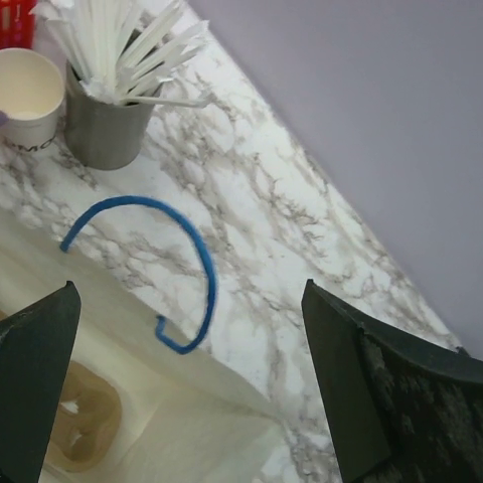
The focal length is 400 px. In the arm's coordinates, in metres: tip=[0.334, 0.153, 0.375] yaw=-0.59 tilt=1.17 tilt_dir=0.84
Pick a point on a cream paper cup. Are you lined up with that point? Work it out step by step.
Cream paper cup: at (23, 85)
Spot straight below the gripper: (106, 337)
Error right in the picture ≈ -0.117 m
Error up in the picture ≈ 0.280 m
Picture right, in the arm's axes = (cos(yaw), sin(yaw)) = (cos(-0.59), sin(-0.59)) = (0.831, -0.556)
Picture up, in the arm's axes = (-sin(yaw), cos(yaw)) = (0.556, 0.831)
Move = error right · picture right + error up · picture up = -0.117 · (0.831, -0.556) + 0.280 · (0.556, 0.831) = (0.058, 0.298) m
Goal = tip + move = (0.334, 0.153) + (0.058, 0.298) = (0.392, 0.451) m
Distance to move = √(0.058² + 0.298²) = 0.304 m
Lined up (within 0.02 m)? 0.304 ≥ 0.02, so no
